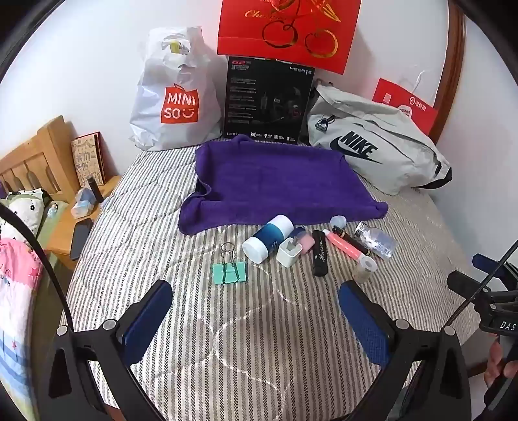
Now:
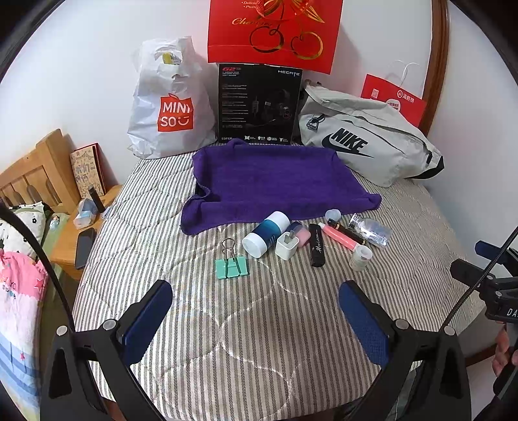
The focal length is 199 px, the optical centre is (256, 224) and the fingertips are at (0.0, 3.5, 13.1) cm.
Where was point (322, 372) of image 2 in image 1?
[317, 386]
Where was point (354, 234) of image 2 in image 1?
[359, 243]
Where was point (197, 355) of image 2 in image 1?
[190, 362]
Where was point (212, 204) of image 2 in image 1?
[213, 203]
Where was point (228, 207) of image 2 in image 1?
[229, 207]
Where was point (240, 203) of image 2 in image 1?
[243, 204]
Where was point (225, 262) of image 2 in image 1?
[223, 267]
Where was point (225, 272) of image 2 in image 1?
[222, 277]
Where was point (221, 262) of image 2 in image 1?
[219, 267]
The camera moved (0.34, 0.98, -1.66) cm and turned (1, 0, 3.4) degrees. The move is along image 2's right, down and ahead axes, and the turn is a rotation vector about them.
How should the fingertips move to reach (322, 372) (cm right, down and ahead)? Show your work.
Match in image 1: (317, 386)
Lens distortion: too large to triangulate
Estimated depth ≈ 18.0 cm
Right of the camera ≈ 7.9 cm
Down from the camera ≈ 17.7 cm
Offset = (right, down, depth) - fingertips = (7.9, 17.7, 18.0) - (0.0, 3.5, 13.1) = (7.9, 14.2, 4.9) cm
If I closed now, would that point be between the fingertips? no
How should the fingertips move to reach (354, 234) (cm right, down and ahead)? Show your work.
Match in image 1: (359, 243)
Lens distortion: too large to triangulate
Estimated depth ≈ 31.2 cm
Right of the camera ≈ 16.8 cm
Down from the camera ≈ 1.7 cm
Offset = (right, down, depth) - fingertips = (16.8, 1.7, 31.2) - (0.0, 3.5, 13.1) = (16.8, -1.8, 18.1) cm
If I closed now, would that point be between the fingertips? no
